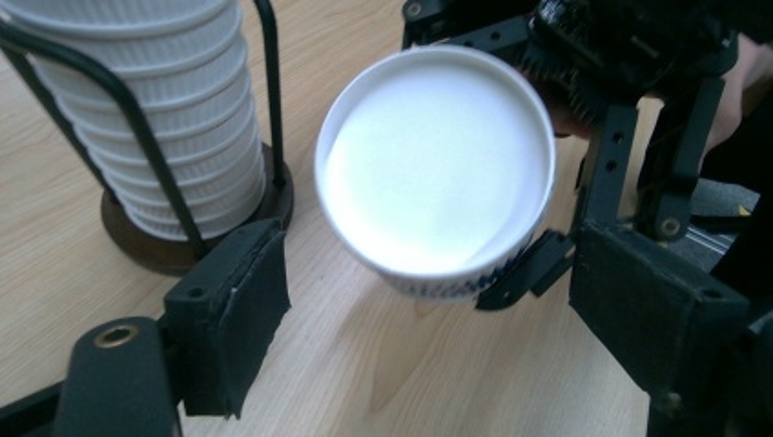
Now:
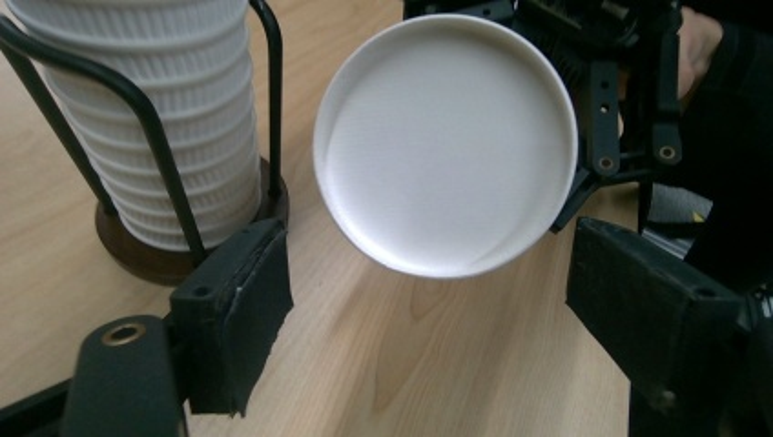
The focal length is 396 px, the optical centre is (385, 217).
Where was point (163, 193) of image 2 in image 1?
[156, 183]
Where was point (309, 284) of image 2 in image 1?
[310, 278]
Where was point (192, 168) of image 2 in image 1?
[184, 158]
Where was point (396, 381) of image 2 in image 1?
[395, 381]
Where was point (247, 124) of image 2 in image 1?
[242, 113]
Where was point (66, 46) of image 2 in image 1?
[44, 32]
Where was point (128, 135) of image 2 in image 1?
[117, 124]
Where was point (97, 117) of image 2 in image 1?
[84, 106]
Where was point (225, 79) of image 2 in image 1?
[213, 65]
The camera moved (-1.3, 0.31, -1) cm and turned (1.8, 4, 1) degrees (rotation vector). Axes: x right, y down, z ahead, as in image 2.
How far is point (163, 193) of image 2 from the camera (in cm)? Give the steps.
In image 1: (156, 183)
Lens distortion: small
Without the rotation = (156, 183) rotated by (-1.8, -4, -1) degrees = (118, 199)
Parallax in x = 118 - 163 = -45 px
Pixels from centre = 118 - 385 = -267 px
Depth = (focal length * move right - pixels from centre * move ahead) / parallax = (396 * (-1.3) - (-267) * (-1)) / (-45) = (-514.8 - 267) / (-45) = -781.8 / (-45) = 17.4 cm
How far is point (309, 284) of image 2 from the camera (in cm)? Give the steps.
In image 1: (310, 278)
Lens distortion: small
Without the rotation = (310, 278) rotated by (-1.8, -4, -1) degrees = (282, 293)
Parallax in x = 282 - 309 = -27 px
Pixels from centre = 282 - 385 = -103 px
Depth = (focal length * move right - pixels from centre * move ahead) / parallax = (396 * (-1.3) - (-103) * (-1)) / (-27) = (-514.8 - 103) / (-27) = -617.8 / (-27) = 22.9 cm
